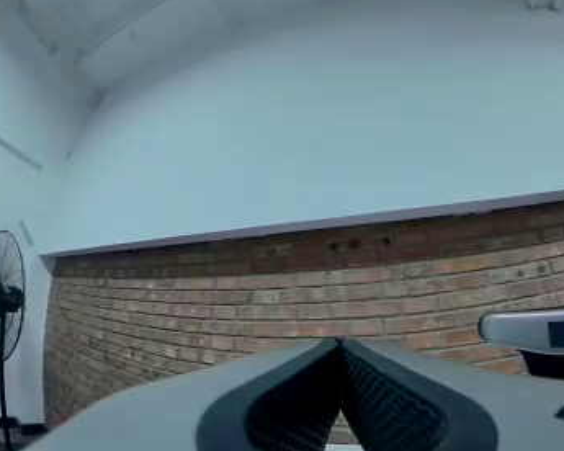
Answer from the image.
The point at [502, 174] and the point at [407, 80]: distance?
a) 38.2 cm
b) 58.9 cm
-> b
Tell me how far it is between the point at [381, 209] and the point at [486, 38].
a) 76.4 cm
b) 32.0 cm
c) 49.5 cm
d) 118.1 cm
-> d
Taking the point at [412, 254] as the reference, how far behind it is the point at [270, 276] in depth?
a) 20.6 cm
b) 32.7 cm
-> a
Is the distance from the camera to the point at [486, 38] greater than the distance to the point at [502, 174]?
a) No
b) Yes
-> b
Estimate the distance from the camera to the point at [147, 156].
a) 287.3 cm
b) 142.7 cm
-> b
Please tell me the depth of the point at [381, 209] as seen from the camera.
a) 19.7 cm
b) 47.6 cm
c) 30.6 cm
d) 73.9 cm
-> d
